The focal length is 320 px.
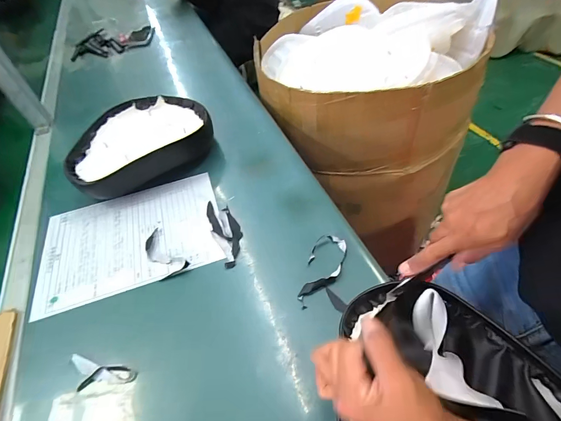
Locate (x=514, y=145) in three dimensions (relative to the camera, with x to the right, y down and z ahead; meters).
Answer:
(0.229, -0.063, 0.308)

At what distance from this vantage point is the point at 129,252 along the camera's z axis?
0.510m

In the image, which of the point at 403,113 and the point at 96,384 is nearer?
the point at 96,384

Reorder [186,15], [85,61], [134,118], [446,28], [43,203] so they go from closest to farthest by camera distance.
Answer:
[43,203]
[134,118]
[446,28]
[85,61]
[186,15]

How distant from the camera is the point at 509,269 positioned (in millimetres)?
365

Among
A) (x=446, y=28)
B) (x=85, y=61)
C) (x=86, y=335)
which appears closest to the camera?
(x=86, y=335)

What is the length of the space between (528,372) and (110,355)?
0.460m

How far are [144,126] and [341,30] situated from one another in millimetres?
533

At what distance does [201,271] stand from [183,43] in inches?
33.73

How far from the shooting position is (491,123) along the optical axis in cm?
167.9

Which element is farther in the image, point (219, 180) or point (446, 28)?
point (446, 28)

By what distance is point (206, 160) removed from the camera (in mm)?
645

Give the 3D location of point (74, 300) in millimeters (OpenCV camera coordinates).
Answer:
(-304, 132, 465)

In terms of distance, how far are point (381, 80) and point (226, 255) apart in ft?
2.239

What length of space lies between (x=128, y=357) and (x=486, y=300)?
470mm

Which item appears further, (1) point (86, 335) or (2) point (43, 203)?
(2) point (43, 203)

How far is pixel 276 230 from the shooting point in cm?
52.5

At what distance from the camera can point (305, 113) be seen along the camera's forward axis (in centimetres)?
71.8

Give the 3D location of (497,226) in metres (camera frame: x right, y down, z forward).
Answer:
(0.204, 0.015, 0.296)

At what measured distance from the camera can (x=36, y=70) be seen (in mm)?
1820

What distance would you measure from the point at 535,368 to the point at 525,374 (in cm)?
1.0

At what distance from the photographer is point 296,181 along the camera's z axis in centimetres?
60.1

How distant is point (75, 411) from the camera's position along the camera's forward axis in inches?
14.52
